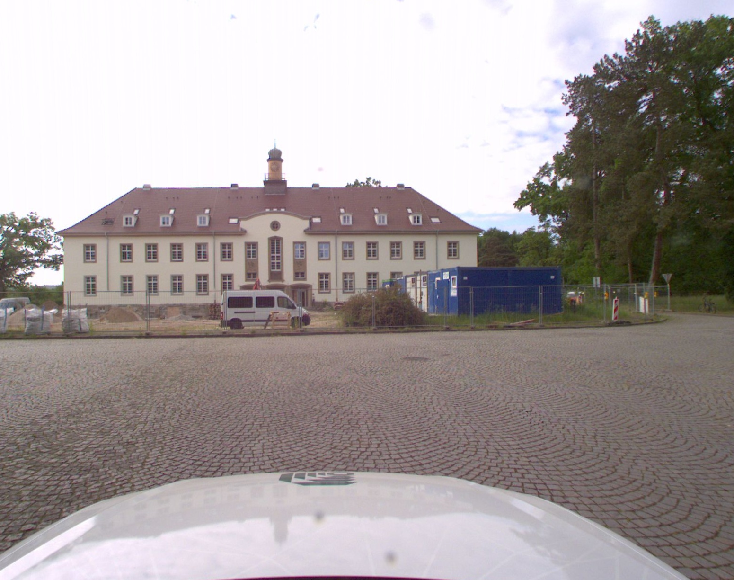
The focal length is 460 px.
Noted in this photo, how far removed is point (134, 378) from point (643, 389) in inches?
362

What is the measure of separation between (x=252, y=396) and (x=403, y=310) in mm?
16602

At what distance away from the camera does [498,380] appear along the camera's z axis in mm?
8590

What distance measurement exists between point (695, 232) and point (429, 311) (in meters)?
26.6

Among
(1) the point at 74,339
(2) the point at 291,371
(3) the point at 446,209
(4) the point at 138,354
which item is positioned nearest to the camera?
(2) the point at 291,371

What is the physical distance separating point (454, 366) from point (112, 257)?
51835 millimetres

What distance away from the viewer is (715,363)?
37.5 feet

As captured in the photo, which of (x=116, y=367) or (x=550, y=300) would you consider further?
(x=550, y=300)

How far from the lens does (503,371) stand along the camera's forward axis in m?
9.86

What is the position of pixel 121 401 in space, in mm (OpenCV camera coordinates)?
(-3758, 1680, 6548)

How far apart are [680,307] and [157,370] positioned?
40.3m

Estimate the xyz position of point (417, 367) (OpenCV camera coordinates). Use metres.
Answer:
(1.03, 1.67, 10.20)

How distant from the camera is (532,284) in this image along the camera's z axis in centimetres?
2693

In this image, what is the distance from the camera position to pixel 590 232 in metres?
50.1

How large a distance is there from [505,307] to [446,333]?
8209 millimetres

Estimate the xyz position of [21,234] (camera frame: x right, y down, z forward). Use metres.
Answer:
(-58.66, -9.33, 71.03)

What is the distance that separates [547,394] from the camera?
7451 millimetres

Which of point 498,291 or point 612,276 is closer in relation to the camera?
point 498,291

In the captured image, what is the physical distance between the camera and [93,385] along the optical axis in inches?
308

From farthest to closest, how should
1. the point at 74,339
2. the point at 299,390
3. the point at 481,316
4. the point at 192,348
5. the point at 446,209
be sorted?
the point at 446,209, the point at 481,316, the point at 74,339, the point at 192,348, the point at 299,390

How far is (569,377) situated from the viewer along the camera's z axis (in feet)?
30.8

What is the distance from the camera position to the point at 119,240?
51.1 metres

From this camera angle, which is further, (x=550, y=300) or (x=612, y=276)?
(x=612, y=276)
